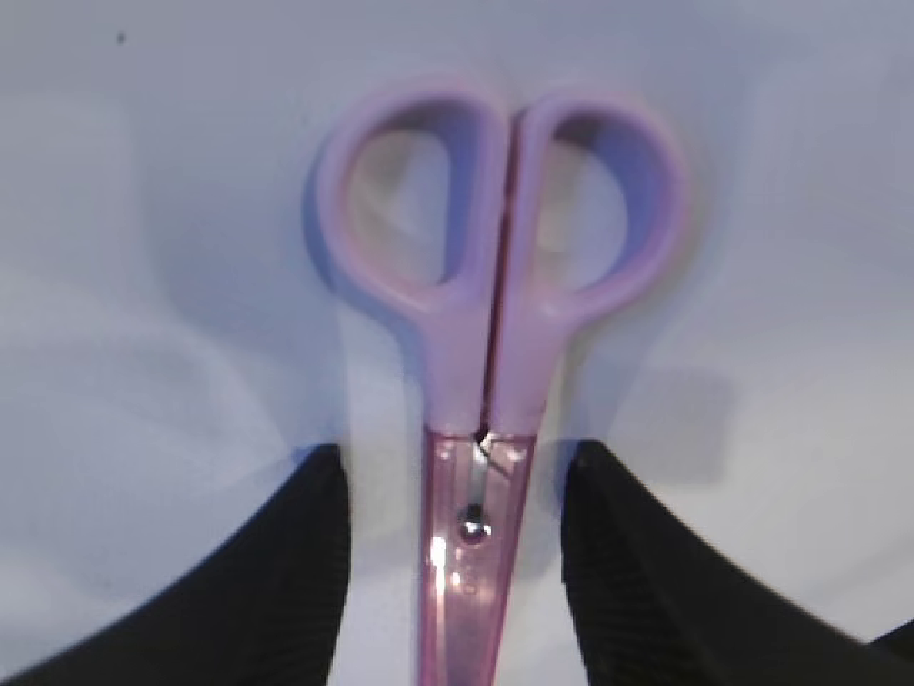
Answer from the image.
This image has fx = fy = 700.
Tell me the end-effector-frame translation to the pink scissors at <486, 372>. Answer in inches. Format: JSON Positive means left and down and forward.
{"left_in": -0.2, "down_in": -0.8, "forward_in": -0.1}
